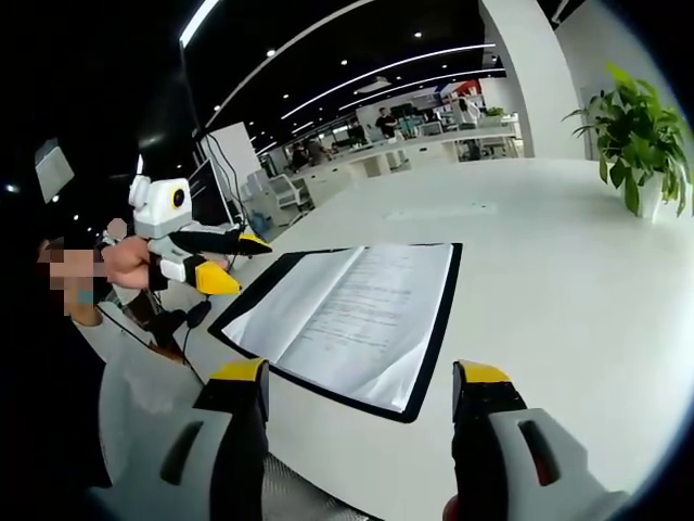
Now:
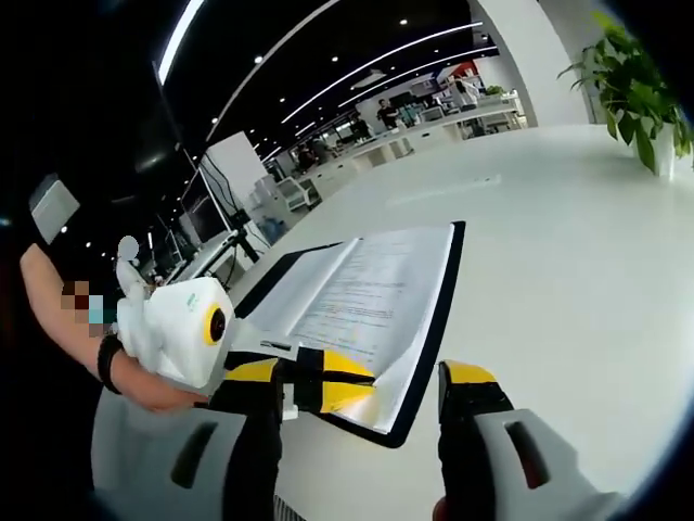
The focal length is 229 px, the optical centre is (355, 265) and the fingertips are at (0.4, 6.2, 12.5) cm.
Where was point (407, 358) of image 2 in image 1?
[415, 353]
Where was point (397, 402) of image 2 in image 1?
[408, 386]
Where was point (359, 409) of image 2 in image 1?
[373, 392]
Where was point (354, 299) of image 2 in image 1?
[364, 301]
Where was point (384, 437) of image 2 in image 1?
[398, 415]
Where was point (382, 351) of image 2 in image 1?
[394, 345]
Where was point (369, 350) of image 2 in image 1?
[381, 343]
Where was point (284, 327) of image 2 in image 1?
[296, 321]
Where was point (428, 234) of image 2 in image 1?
[430, 252]
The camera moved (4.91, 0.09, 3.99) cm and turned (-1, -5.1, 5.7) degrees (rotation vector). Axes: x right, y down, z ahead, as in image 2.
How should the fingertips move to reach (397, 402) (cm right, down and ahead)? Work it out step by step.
In image 1: (408, 386)
Lens distortion: too large to triangulate
Estimated depth ≈ 15.6 cm
Right of the camera ≈ 3.3 cm
Down from the camera ≈ 10.8 cm
From the fingertips = (right, down, depth) - fingertips = (3.3, 10.8, 15.6) - (0.4, 6.2, 12.5) = (2.9, 4.6, 3.1) cm
Would closing now pinch that exact spot? no
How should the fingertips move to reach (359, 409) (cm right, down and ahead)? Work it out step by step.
In image 1: (373, 392)
Lens distortion: too large to triangulate
Estimated depth ≈ 16.2 cm
Right of the camera ≈ 0.3 cm
Down from the camera ≈ 11.9 cm
From the fingertips = (right, down, depth) - fingertips = (0.3, 11.9, 16.2) - (0.4, 6.2, 12.5) = (-0.1, 5.7, 3.7) cm
Would closing now pinch that exact spot? no
